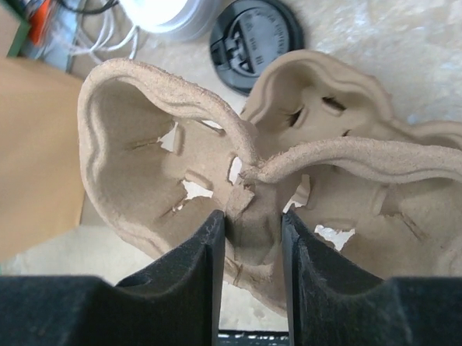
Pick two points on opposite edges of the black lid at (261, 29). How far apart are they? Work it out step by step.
Actual span ≈ 8.5 cm
Endpoints: (215, 69), (288, 7)
Span in the image = √((288 − 215)² + (69 − 7)²) = 96 px
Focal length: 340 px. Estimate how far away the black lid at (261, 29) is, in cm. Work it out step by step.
Distance from the camera = focal length × actual span / span in the image = 340 × 8.5 / 96 = 30.1 cm
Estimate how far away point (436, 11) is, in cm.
26.3
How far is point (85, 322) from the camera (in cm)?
3.3
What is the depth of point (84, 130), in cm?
17.6
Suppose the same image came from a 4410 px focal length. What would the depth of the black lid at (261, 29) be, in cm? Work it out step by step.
Distance from the camera = focal length × actual span / span in the image = 4410 × 8.5 / 96 = 390.5 cm
